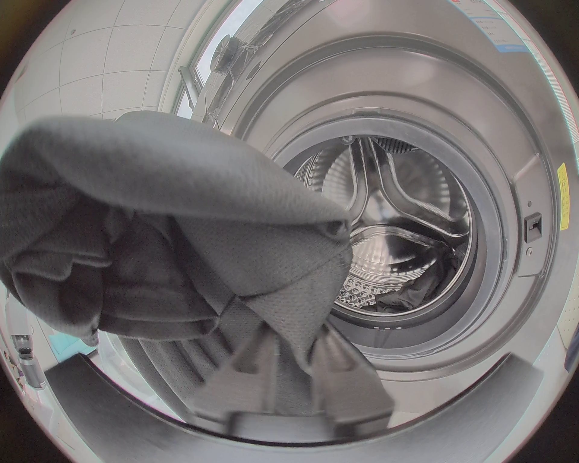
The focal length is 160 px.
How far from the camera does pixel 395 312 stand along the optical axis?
0.22 metres

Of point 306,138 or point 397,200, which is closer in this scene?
point 306,138

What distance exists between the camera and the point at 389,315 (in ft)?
0.73

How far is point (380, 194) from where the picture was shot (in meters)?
0.35

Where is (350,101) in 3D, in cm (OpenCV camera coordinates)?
(5.0, -10.7, 10.1)

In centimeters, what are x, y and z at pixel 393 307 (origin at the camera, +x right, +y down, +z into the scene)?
(18.4, 13.5, 22.7)

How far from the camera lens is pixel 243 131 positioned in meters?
0.18

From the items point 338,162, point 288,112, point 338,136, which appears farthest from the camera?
point 338,162

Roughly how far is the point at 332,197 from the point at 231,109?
1.160ft

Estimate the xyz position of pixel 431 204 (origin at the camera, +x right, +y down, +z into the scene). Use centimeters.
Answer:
(34.1, -6.4, 29.1)

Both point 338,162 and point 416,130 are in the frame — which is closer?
point 416,130

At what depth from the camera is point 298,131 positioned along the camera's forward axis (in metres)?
0.14

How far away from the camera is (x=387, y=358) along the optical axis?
0.539ft

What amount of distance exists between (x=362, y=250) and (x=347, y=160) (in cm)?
27.4

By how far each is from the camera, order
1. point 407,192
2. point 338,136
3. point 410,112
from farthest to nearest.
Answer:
point 407,192, point 338,136, point 410,112

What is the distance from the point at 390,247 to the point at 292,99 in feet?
1.42

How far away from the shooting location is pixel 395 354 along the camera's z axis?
0.514 feet

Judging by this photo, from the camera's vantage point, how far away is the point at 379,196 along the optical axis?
1.155 ft

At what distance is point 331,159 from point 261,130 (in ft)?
1.00

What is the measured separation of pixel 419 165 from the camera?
28.3 centimetres

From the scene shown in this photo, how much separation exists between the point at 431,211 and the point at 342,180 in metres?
0.25

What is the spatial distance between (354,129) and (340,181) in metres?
0.34

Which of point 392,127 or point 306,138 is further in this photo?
point 306,138
